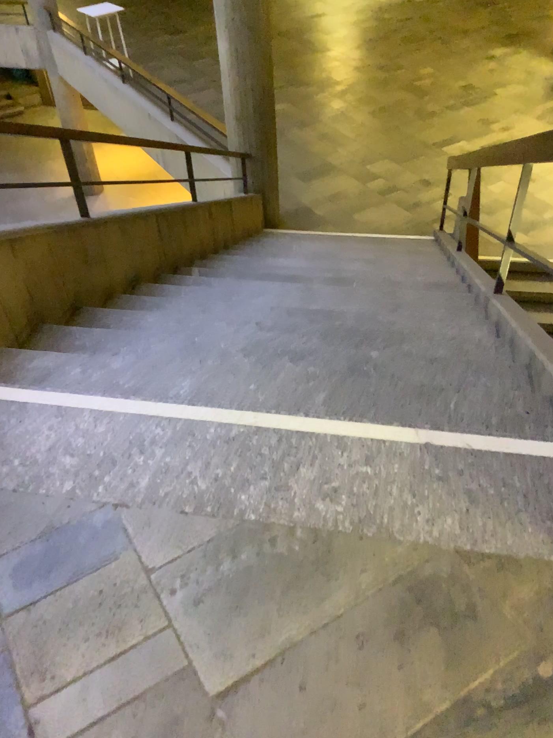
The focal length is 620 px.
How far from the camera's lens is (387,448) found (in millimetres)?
1640

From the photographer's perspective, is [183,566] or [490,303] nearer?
[183,566]

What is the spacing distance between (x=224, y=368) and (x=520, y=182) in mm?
1723

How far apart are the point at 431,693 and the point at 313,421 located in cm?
74

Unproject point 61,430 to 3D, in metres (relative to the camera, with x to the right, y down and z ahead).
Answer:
(-0.59, 0.17, 1.72)

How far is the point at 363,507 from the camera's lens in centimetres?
149

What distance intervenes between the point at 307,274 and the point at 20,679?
319cm

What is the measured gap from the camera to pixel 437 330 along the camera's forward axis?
282 centimetres

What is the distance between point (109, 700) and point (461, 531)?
0.82 metres

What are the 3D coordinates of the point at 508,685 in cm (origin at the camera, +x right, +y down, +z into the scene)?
(44, 60, 120)

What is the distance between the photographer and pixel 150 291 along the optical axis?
137 inches

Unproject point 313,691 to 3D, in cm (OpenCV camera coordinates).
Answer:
(7, 61, 120)

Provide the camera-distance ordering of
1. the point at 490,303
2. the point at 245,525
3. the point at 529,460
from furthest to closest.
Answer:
the point at 490,303 > the point at 529,460 > the point at 245,525

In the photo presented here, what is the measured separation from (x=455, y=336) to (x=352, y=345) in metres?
0.56

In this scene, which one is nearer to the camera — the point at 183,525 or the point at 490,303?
the point at 183,525

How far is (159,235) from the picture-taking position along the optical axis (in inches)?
156

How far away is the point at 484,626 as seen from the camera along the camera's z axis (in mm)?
1283

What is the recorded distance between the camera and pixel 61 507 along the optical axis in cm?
153

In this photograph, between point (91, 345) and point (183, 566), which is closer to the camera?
point (183, 566)

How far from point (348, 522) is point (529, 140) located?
2219 mm

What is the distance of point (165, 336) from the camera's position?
2.62 meters

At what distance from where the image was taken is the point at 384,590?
1.34 metres

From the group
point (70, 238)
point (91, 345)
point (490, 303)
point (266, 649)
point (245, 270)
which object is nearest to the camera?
point (266, 649)
